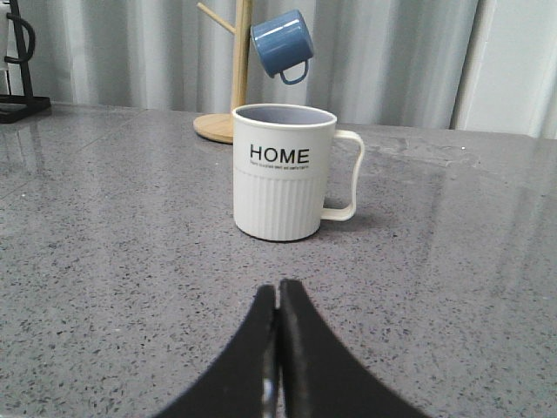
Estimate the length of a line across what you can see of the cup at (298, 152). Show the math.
Physical size ≈ 11.6 cm
Opposite edges: (298, 105), (299, 238)
Apparent size = √((299 - 298)² + (238 - 105)²) = 133 px
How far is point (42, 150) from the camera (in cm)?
51.2
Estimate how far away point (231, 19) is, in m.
0.699
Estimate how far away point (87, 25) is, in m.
0.711
